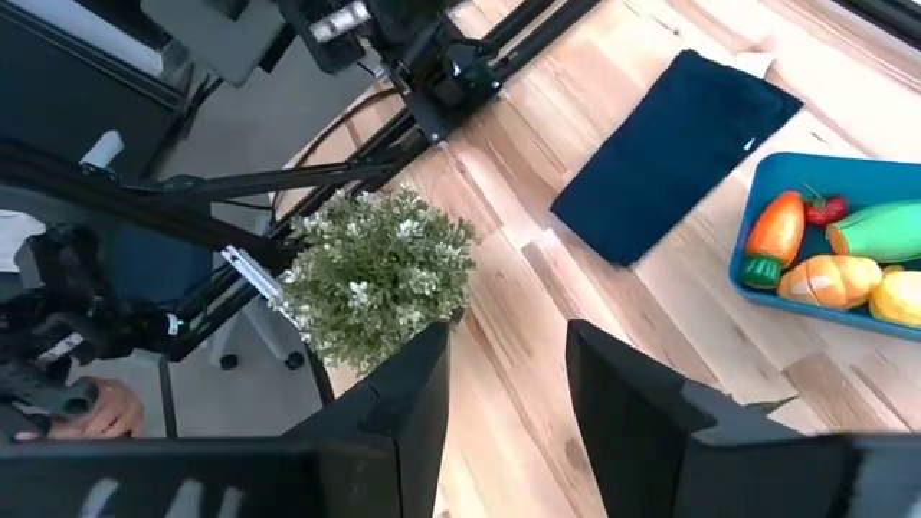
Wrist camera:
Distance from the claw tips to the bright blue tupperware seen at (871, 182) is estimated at forty-two centimetres.
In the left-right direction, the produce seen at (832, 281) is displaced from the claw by twenty-seven centimetres to the right.
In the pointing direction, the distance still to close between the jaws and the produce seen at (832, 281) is twenty-four centimetres.
